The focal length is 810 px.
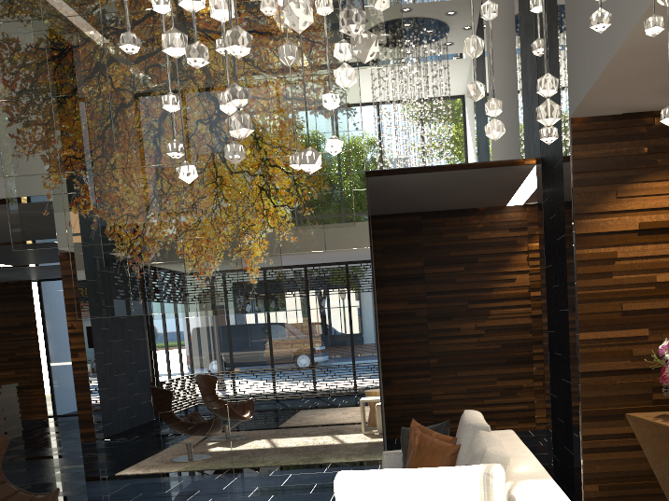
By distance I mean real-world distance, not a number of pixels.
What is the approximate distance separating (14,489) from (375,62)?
455 centimetres

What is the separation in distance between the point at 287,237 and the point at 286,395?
1407 mm

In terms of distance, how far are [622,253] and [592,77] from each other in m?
1.31

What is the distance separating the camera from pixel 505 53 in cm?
732

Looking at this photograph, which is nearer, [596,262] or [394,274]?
[596,262]

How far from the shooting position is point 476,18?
24.2ft

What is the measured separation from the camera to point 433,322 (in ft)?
33.1

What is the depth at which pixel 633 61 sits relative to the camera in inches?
183

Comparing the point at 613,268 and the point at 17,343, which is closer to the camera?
the point at 613,268

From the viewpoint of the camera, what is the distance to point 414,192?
8706mm

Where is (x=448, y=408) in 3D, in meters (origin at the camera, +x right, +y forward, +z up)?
(1.44, 9.97, -1.96)

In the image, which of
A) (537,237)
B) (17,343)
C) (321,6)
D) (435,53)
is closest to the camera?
(321,6)

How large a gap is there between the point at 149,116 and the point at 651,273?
3948 mm

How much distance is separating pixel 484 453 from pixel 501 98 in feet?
14.3

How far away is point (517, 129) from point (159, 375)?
3.85 meters

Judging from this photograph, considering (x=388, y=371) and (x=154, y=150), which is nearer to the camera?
(x=154, y=150)

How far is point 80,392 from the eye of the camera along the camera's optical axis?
7.49 m

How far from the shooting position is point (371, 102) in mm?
7412

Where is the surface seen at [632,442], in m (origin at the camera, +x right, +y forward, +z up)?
(2.16, 5.58, -1.36)

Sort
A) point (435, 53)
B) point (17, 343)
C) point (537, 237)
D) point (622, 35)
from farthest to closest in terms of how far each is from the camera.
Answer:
1. point (17, 343)
2. point (537, 237)
3. point (435, 53)
4. point (622, 35)

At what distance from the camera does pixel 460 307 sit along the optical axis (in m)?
10.1

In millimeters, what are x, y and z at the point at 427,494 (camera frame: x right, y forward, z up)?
(366, 3082, -957)

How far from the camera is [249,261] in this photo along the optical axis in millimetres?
7418
